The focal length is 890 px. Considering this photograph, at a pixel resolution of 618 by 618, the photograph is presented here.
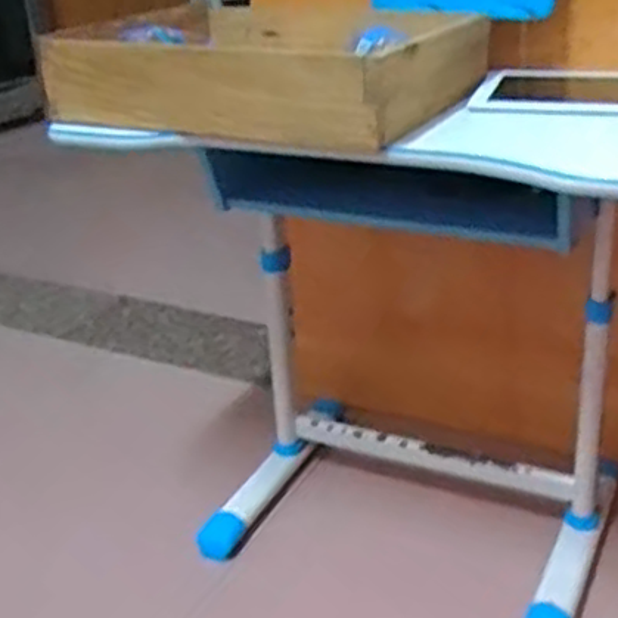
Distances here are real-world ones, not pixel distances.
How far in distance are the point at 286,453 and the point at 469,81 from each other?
736 millimetres

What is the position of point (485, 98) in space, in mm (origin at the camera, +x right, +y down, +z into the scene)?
(223, -265, 1100)

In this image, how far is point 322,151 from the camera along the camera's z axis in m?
0.949

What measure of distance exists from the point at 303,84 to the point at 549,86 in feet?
1.525

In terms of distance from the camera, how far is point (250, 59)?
954mm

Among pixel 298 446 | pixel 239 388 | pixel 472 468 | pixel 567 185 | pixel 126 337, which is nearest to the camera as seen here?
pixel 567 185

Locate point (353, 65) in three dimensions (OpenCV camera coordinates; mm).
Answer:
(45, -246, 885)

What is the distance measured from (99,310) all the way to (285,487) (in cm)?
96.7

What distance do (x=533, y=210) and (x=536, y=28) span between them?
341 mm

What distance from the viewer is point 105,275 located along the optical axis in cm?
228.8

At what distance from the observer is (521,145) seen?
1045 mm

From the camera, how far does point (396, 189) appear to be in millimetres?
1152

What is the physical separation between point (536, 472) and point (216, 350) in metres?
0.903

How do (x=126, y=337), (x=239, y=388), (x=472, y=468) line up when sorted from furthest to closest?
(x=126, y=337), (x=239, y=388), (x=472, y=468)

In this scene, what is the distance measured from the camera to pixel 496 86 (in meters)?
1.136

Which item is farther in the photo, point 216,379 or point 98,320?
point 98,320

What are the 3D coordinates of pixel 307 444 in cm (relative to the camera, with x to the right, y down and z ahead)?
(-0.2, 23.3, 153.8)

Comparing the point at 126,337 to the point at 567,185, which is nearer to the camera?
the point at 567,185

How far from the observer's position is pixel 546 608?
1195 millimetres

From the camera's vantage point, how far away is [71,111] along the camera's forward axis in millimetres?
1123

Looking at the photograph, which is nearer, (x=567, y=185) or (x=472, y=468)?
(x=567, y=185)

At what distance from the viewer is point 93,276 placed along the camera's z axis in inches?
91.00

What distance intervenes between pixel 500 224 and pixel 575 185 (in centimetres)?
23.1
